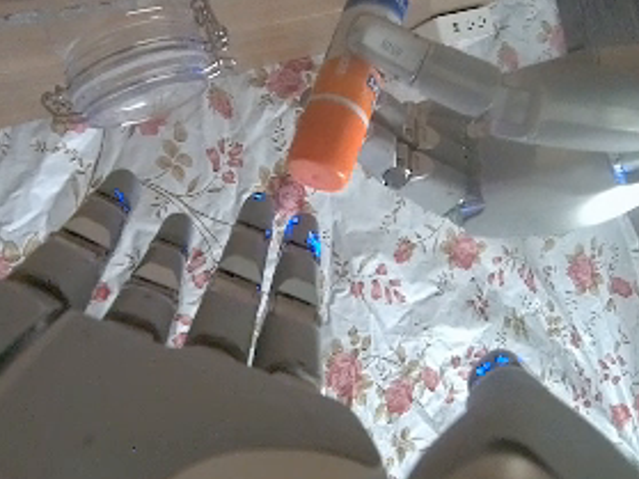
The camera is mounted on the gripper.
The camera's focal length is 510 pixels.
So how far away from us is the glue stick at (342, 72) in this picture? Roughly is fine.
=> approx. 8 inches
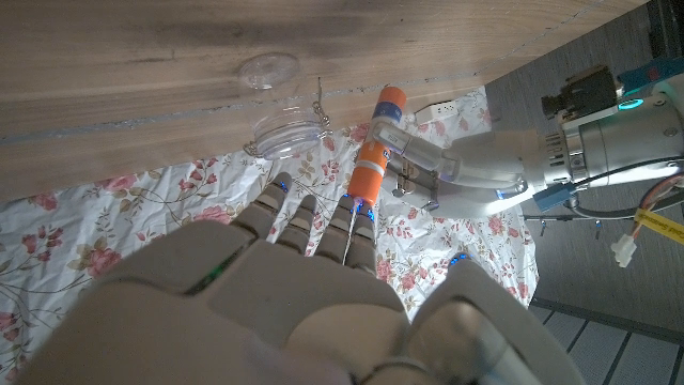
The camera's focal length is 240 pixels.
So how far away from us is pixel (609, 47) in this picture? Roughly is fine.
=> approx. 50 inches
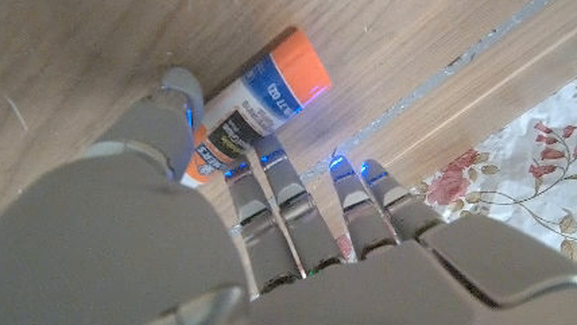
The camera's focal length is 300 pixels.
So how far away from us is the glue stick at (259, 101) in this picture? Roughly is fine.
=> approx. 5 inches
